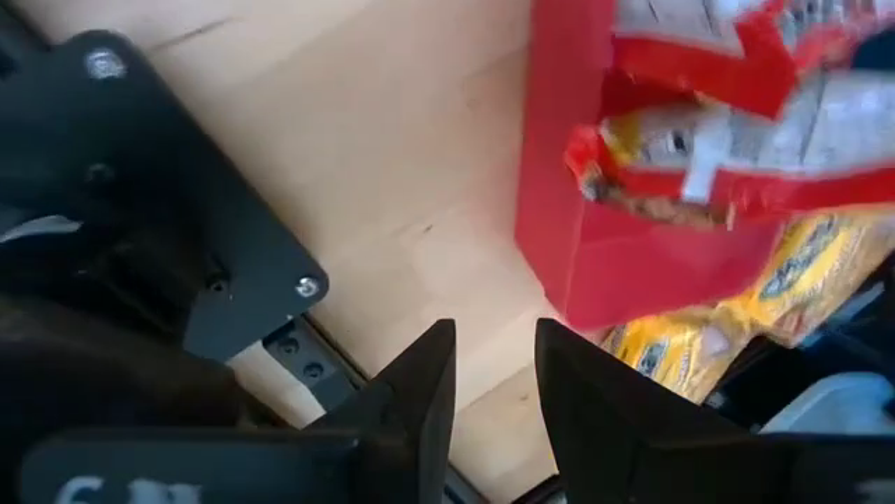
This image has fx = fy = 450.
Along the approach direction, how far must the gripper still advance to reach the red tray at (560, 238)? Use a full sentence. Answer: In the gripper's forward direction, the gap from the tips to the red tray at (560, 238) measures 95 millimeters.
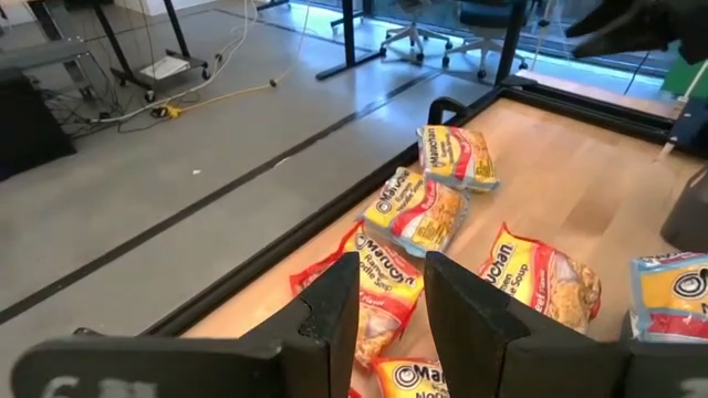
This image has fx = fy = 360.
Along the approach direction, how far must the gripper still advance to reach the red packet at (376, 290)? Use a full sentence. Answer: In the gripper's forward direction, the gap from the tips to the red packet at (376, 290) measures 220 millimeters.
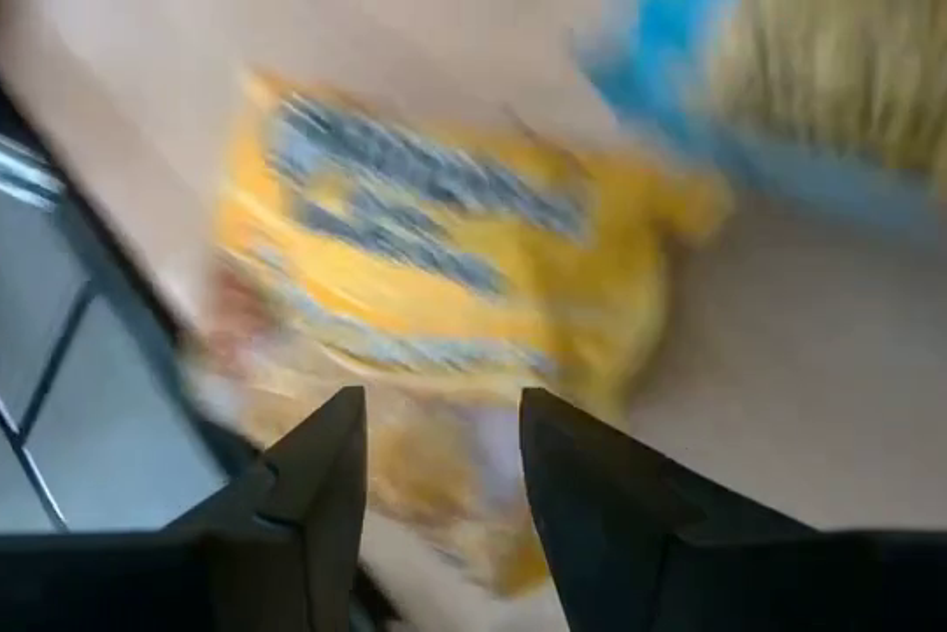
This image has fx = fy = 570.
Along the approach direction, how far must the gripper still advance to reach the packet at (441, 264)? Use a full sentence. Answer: In the gripper's forward direction, the gap from the tips to the packet at (441, 264) measures 38 millimeters.
